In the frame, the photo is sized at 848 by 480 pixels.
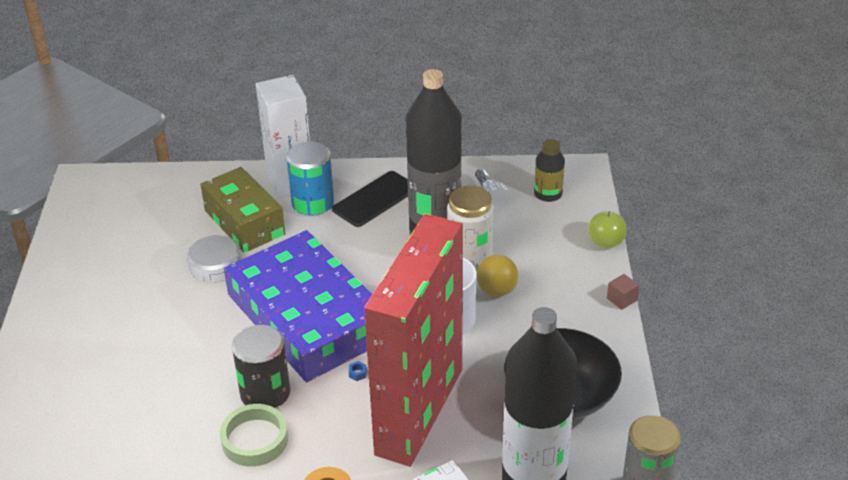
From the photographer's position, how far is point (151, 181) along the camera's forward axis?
2.21 metres

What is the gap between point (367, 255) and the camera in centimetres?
205.3

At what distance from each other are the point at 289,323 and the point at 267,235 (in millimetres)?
264

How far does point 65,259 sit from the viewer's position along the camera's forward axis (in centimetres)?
205.8

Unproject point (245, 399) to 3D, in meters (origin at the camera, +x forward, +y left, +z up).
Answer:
(1.791, 0.257, -0.230)

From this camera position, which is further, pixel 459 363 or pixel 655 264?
pixel 655 264

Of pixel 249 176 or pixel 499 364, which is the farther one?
pixel 249 176

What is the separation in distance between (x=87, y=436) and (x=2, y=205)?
0.87 m

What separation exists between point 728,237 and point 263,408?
1645 millimetres

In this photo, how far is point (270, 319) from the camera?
1.86m

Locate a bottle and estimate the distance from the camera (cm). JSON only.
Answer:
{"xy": [538, 402], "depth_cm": 153.3}

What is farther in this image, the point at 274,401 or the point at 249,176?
the point at 249,176

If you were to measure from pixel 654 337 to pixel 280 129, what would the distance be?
113.1 centimetres

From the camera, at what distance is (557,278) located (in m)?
2.00

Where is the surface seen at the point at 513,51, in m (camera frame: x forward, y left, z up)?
(3.728, -0.268, 0.565)

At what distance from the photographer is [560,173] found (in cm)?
211.8

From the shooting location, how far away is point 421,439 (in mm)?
1733

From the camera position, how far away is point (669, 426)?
1.61 metres
